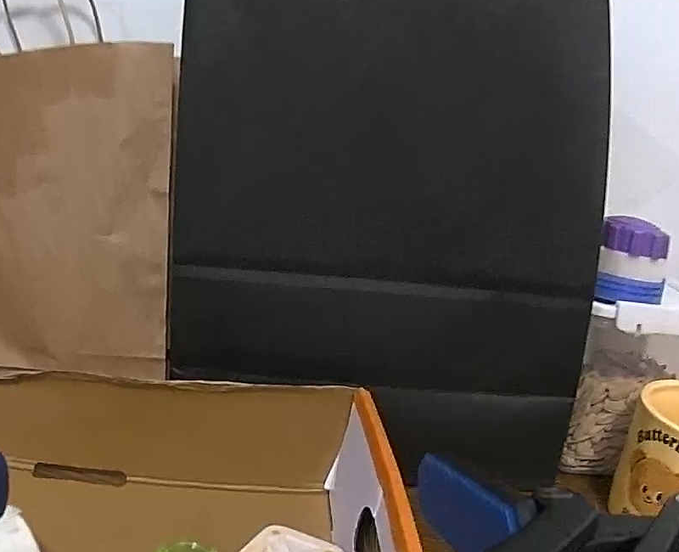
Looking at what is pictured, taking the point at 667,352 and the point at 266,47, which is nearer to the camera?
the point at 266,47

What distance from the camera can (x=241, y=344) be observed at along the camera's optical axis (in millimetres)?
364

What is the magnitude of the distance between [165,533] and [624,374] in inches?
11.63

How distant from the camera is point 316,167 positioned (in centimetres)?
34.6

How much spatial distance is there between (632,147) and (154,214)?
0.362 metres

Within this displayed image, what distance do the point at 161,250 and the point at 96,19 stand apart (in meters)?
0.191

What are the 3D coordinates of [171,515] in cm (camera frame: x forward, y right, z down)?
(31.9, -8.9, 13.1)

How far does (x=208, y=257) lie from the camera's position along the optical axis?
13.97 inches

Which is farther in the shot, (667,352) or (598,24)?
(667,352)

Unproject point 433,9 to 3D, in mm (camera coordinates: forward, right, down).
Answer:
(328, 57, -147)

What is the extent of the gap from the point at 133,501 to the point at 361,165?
0.226 m

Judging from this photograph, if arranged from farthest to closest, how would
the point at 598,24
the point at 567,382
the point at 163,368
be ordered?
the point at 163,368
the point at 567,382
the point at 598,24

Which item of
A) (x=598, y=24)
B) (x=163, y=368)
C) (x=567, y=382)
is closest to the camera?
(x=598, y=24)

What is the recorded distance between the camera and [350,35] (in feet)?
1.091

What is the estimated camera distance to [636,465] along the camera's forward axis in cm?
33.2

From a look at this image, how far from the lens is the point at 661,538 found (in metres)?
0.075

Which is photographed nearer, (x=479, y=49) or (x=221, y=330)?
(x=479, y=49)

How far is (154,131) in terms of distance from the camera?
1.300ft

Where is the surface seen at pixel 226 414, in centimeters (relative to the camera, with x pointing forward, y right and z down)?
(33.9, -6.2, 7.6)

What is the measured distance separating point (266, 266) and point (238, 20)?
0.141 m

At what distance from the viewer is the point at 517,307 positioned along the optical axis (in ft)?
1.171

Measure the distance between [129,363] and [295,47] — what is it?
0.230 metres

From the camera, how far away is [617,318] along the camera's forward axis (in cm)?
35.8
